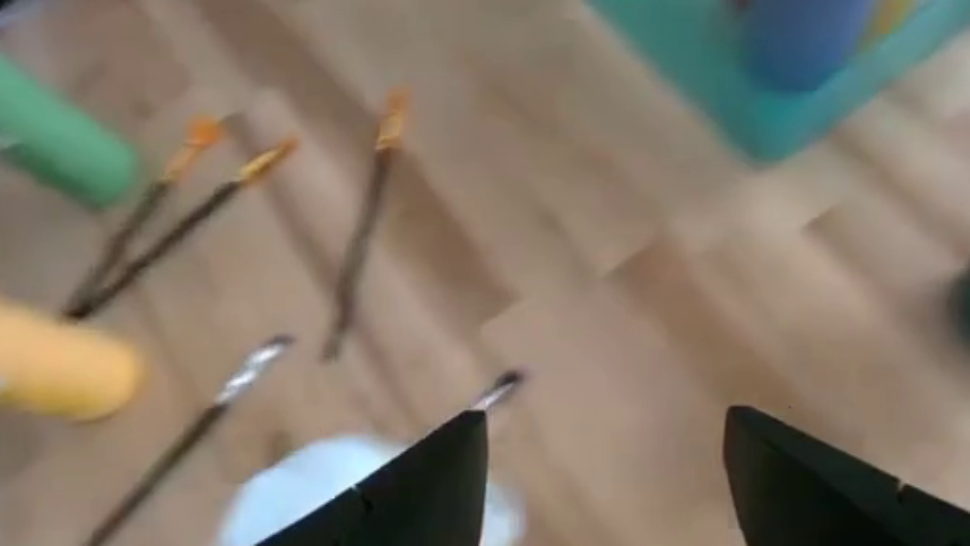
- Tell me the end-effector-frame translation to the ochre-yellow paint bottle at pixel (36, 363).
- Go 10.4 in to the left, 2.6 in down and 6.8 in forward.
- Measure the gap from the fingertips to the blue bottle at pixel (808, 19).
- My estimate: 8.4 in.
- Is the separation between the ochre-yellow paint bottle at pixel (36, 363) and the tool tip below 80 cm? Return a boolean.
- true
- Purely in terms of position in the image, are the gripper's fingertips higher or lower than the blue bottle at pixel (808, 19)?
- The gripper's fingertips are lower in the image.
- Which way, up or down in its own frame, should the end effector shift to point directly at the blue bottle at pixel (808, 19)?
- To aim directly at the blue bottle at pixel (808, 19), the end effector must shift, in its own frame, up.
